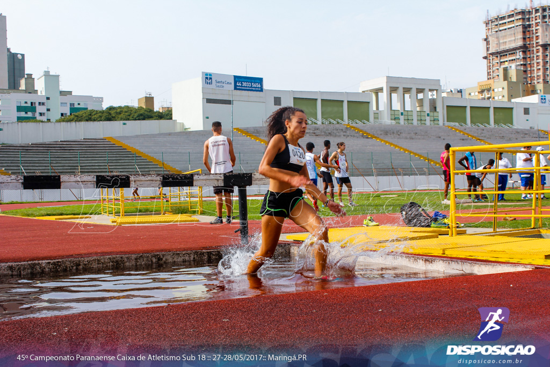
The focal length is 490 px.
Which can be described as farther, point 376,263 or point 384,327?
point 376,263

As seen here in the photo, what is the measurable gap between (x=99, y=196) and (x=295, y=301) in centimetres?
2176

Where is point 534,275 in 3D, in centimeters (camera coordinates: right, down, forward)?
(208, 74, 391)

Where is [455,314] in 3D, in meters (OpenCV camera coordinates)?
(1.05, 0.76, 2.84)

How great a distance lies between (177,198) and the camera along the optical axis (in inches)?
796

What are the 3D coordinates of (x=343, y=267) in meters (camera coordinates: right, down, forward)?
(0.70, 0.86, 5.02)

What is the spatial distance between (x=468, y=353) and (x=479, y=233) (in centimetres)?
487

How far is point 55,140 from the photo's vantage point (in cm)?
4312

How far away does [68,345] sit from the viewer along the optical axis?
2.34 m

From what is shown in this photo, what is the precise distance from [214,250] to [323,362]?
4.07 metres

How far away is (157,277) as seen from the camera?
194 inches

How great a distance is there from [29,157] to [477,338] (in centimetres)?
3333

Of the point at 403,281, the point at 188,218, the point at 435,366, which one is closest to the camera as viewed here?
the point at 435,366

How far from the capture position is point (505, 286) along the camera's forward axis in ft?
11.6

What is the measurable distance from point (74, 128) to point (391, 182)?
2857 centimetres

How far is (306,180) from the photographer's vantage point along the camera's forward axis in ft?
14.0

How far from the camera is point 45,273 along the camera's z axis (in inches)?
205

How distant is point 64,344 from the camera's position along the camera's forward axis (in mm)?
2348

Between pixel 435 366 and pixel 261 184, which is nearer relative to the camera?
pixel 435 366

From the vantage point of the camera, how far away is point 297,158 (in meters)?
4.66

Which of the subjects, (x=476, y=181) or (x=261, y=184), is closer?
(x=261, y=184)

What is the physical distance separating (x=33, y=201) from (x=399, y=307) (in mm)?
26779

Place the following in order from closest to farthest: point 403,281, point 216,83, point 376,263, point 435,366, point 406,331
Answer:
1. point 435,366
2. point 406,331
3. point 403,281
4. point 376,263
5. point 216,83
